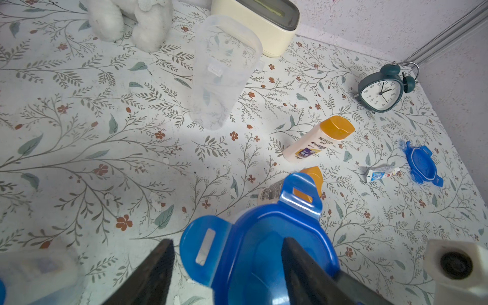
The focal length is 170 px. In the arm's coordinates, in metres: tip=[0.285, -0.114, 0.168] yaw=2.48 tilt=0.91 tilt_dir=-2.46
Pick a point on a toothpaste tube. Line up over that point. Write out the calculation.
Toothpaste tube: pixel (377, 174)
Going straight down, the gripper lands at: (200, 237)
Offset right in the image: about 0.354 m
Offset up in the image: about 0.107 m
Image right, in the arm's axes = (cos(yaw), sin(yaw)) = (cos(2.48), sin(2.48)) = (-0.789, 0.614)
Image up, in the arm's axes = (-sin(yaw), cos(yaw)) = (-0.614, -0.789)
Move = offset right * image right + offset up * image up = 0.354 * (-0.789, 0.614) + 0.107 * (-0.614, -0.789) = (-0.345, 0.133) m
Target = tip + move = (0.285, -0.114) + (-0.345, 0.133) = (-0.060, 0.019) m
Length of the move = sqrt((-0.345)^2 + 0.133^2) = 0.370 m
Already lined up (within 0.02 m)? 0.370 >= 0.02, so no
